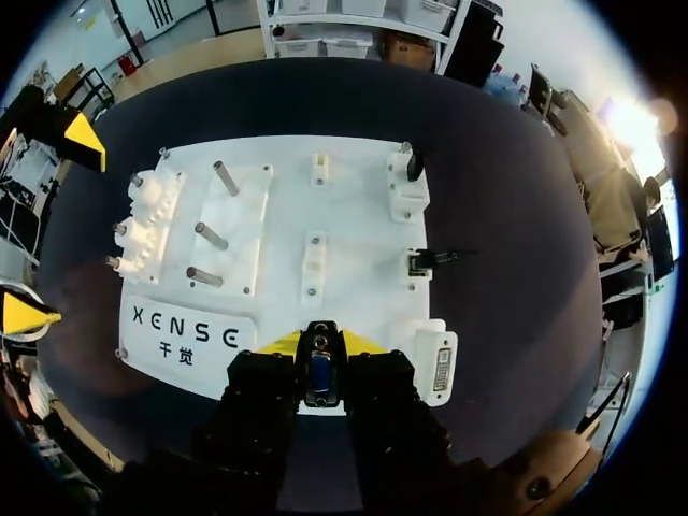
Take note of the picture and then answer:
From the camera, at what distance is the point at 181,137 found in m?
0.223

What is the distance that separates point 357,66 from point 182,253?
1.185 feet

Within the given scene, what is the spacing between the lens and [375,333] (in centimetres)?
16.2

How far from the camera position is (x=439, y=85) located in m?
0.271

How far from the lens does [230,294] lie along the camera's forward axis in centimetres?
16.4

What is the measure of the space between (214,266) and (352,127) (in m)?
0.199

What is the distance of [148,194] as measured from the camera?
0.527ft

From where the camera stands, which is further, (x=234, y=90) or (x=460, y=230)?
(x=234, y=90)

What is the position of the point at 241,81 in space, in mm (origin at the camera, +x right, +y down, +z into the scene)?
(-138, -263, 257)

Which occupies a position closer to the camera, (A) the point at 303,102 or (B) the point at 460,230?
(B) the point at 460,230

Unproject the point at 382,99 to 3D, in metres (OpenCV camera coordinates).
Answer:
(0.067, -0.200, 0.246)

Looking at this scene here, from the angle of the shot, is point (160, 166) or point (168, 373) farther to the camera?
point (160, 166)

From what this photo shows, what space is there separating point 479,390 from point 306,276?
19.5 centimetres

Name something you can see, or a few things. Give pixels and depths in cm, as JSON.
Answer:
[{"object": "small dark USB connector", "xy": [317, 368], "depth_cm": 8.4}, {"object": "multi-pin socket", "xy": [441, 366], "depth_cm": 10.0}]

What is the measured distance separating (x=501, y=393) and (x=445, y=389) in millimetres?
139

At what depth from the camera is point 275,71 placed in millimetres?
264

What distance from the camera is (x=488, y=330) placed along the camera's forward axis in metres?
0.166

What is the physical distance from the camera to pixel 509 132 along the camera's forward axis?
0.249m
